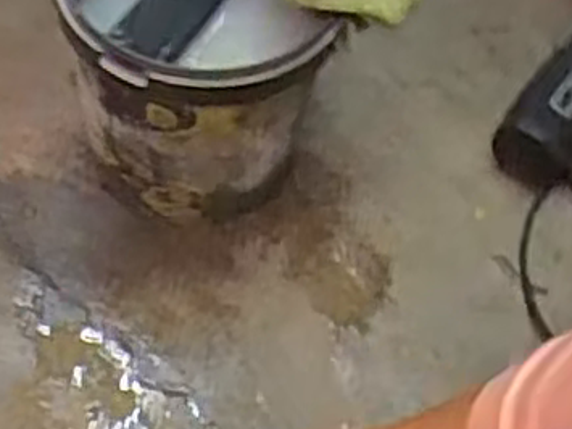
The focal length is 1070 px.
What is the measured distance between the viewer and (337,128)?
1087 millimetres

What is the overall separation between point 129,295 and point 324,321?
173 mm

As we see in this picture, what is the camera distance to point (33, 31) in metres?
1.041

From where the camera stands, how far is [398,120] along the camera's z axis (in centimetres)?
110.3

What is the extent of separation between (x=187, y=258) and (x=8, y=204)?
176mm

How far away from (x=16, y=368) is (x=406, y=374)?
1.090ft

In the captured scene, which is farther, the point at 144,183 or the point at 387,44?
the point at 387,44

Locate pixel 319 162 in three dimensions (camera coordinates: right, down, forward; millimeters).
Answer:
(31, -49, 1010)

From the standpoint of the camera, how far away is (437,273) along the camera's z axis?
3.231 feet

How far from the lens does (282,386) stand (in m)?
0.915

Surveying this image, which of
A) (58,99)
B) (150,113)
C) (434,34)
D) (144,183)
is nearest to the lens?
(150,113)

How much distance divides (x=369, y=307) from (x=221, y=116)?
0.251 metres

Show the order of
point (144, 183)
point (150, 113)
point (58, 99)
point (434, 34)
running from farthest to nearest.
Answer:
point (434, 34), point (58, 99), point (144, 183), point (150, 113)

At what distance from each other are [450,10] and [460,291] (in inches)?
12.90

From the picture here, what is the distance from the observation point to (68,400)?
87.4 centimetres

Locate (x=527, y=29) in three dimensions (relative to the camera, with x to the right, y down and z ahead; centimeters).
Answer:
(26.8, -20.7, 124.2)

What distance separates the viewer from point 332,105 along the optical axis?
1.093 m

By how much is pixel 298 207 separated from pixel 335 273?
0.071 metres

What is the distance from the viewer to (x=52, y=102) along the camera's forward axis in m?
1.028

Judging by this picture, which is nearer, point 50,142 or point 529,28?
point 50,142

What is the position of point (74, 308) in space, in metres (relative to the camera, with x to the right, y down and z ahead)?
(-0.183, 0.082, 0.918)

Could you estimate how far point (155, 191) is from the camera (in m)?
0.934

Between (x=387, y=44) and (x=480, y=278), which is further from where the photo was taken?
(x=387, y=44)
